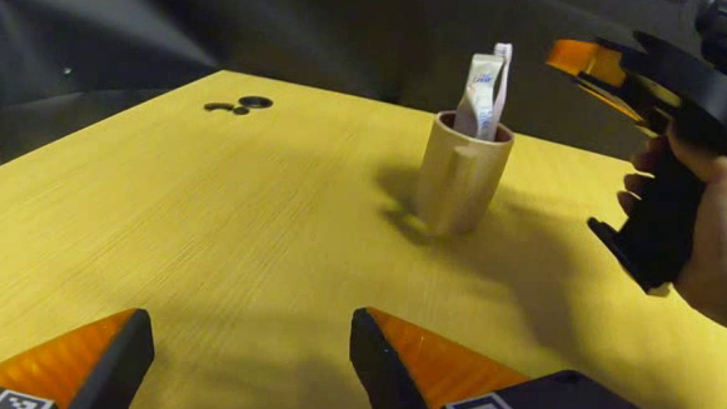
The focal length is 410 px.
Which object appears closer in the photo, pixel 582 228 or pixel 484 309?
pixel 484 309

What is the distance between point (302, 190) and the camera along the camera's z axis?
0.382 metres

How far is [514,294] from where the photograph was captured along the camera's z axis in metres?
0.307

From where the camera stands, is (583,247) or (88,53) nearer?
(583,247)

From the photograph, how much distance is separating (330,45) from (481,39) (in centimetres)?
23.9

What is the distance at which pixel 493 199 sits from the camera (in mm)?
435

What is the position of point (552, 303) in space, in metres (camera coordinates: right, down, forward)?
(0.161, 0.097, 0.301)

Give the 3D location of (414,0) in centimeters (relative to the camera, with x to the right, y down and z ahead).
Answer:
(9.0, -32.0, 50.3)

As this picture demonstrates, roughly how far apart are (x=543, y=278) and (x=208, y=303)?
0.274 m

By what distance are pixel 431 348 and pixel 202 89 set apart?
0.597 metres

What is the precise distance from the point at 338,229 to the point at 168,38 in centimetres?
54.0

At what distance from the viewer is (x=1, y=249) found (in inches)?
8.21

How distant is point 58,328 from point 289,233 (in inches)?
7.70

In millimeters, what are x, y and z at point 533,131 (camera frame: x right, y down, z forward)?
(293, -122, 626)

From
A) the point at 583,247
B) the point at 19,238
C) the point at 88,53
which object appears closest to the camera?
the point at 19,238

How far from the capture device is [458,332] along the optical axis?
0.264m

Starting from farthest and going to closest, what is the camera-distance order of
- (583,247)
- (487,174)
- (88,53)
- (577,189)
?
1. (88,53)
2. (577,189)
3. (583,247)
4. (487,174)

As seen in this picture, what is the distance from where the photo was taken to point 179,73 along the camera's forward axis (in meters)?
0.646

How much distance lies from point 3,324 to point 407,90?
624 millimetres

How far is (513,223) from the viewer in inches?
15.71

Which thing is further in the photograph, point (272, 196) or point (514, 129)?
point (514, 129)

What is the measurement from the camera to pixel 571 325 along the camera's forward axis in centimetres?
27.9

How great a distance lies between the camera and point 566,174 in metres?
0.525
